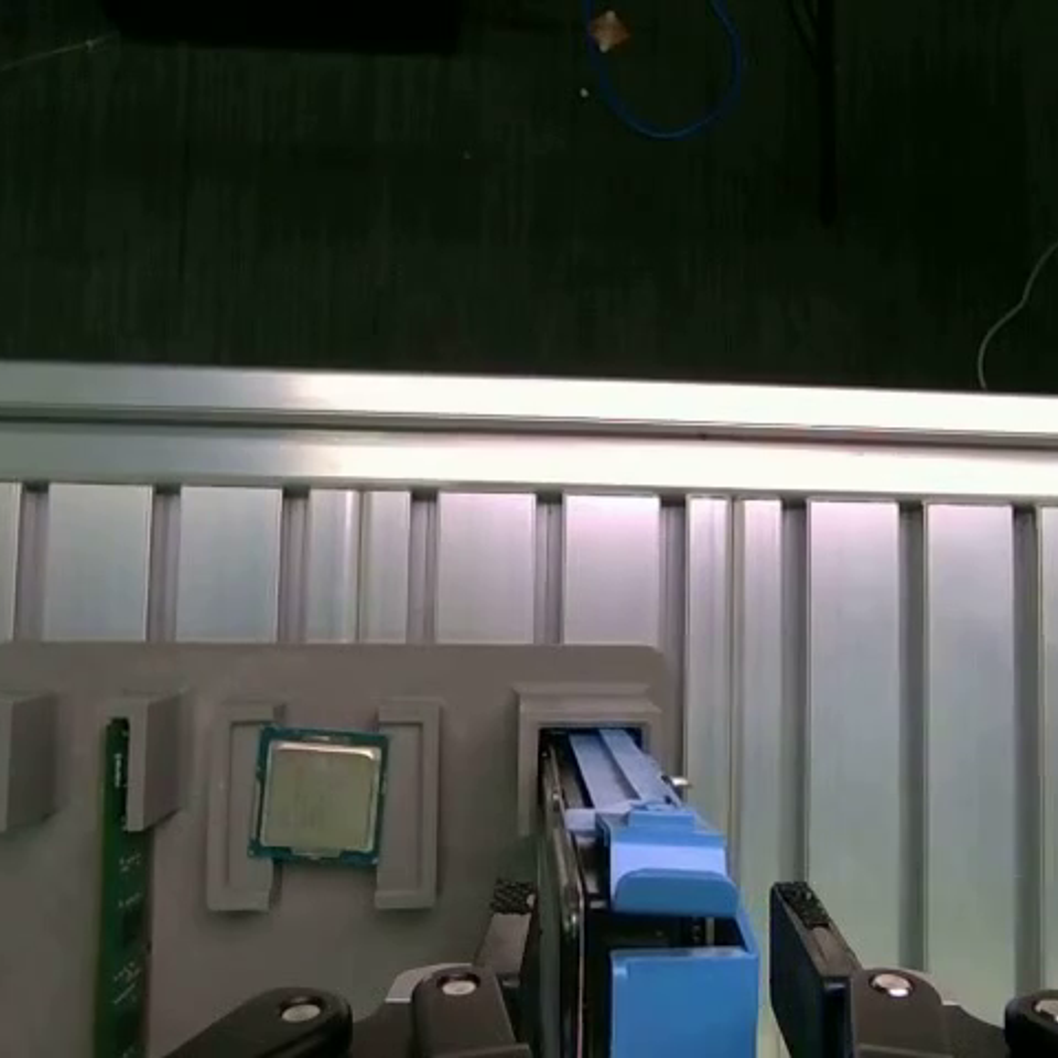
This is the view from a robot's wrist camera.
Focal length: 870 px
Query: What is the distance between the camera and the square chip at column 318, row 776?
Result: 24.7 cm
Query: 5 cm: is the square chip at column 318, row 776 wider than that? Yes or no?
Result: no
